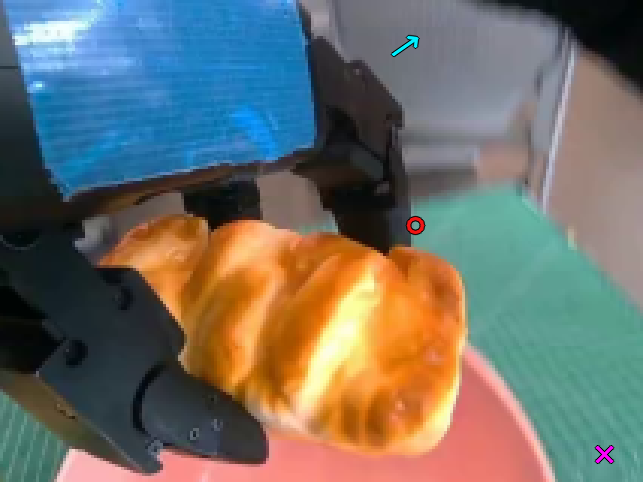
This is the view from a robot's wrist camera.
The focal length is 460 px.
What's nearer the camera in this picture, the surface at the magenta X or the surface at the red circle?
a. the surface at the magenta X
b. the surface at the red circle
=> a.
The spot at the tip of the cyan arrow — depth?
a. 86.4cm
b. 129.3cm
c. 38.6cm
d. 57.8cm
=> a.
